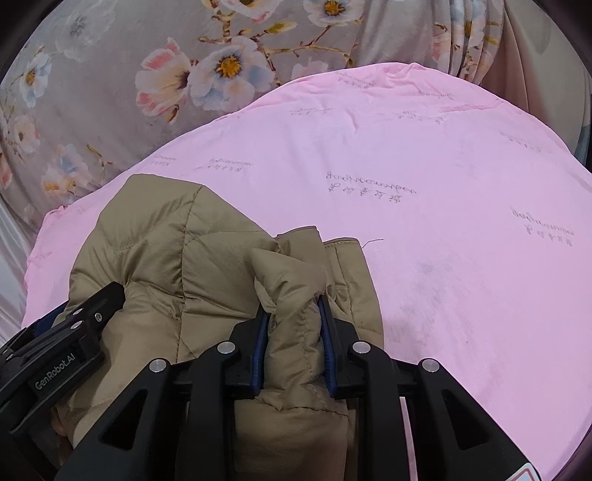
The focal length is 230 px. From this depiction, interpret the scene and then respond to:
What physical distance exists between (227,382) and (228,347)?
0.01 meters

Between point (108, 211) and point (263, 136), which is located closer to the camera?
point (108, 211)

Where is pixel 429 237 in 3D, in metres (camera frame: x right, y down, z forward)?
(0.111, -0.010, 0.170)

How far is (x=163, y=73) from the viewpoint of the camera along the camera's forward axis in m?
0.37

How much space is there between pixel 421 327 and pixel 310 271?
84 millimetres

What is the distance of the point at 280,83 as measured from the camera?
0.51 metres

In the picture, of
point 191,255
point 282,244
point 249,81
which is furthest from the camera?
point 249,81

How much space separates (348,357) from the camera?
0.07 metres

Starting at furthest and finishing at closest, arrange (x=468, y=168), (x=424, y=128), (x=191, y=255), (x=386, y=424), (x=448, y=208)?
1. (x=424, y=128)
2. (x=468, y=168)
3. (x=448, y=208)
4. (x=191, y=255)
5. (x=386, y=424)

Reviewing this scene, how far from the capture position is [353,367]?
70 millimetres

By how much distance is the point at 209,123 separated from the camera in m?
0.52

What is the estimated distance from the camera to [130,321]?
10.2 cm

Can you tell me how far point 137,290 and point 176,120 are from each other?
23.01 inches

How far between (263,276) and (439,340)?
11.5cm

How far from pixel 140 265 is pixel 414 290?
0.588 ft

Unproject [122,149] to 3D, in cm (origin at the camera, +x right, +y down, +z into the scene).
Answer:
(-50.9, -29.2, 48.5)

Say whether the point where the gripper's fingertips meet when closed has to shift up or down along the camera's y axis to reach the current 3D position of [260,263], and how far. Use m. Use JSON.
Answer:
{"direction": "up", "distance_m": 0.029}

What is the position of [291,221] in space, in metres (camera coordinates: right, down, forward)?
(-0.005, -0.027, 0.222)

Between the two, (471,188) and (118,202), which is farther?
(471,188)

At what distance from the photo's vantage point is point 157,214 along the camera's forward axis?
0.396ft

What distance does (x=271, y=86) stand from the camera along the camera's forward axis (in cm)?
51.0

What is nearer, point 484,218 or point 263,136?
point 484,218

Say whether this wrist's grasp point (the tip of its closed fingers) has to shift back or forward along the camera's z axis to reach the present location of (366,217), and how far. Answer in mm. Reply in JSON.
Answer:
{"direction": "forward", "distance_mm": 72}

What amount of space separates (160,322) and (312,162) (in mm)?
251

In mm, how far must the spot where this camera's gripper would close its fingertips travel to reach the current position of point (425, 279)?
95

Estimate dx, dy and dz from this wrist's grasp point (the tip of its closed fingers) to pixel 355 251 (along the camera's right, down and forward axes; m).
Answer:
(0.038, -0.035, 0.022)

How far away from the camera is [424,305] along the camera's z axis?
0.446 ft
